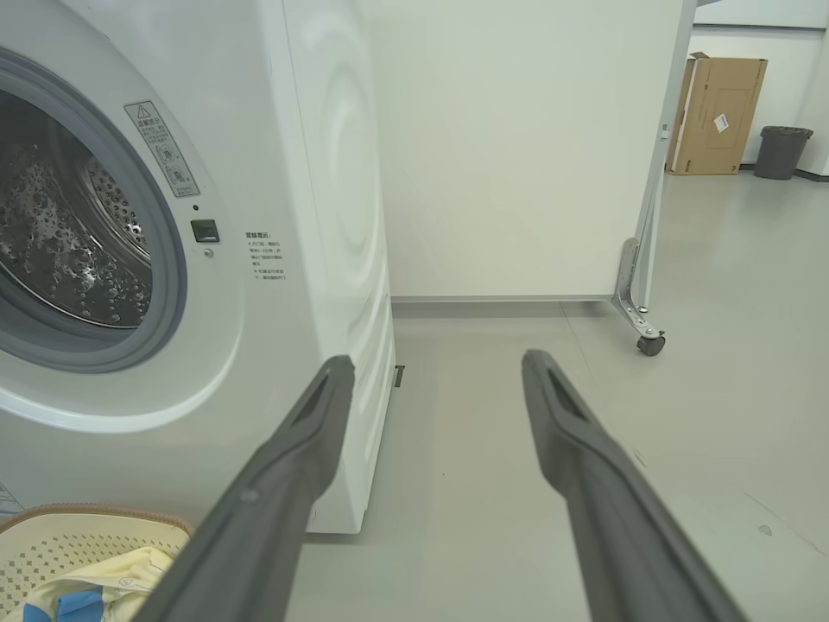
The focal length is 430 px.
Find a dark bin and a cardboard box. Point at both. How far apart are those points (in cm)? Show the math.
Dark bin: at (781, 150), depth ~ 253.5 cm
Cardboard box: at (716, 111), depth ~ 241.1 cm
Difference across the image ~ 51.4 cm
Depth difference = 253.5 - 241.1 = 12.4 cm
Distance = sqrt(difference across the image**2 + depth difference**2) = sqrt(51.4**2 + 12.4**2) = 52.9 cm
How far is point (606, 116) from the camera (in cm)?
90.4
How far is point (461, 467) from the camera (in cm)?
71.5
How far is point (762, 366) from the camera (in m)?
0.93
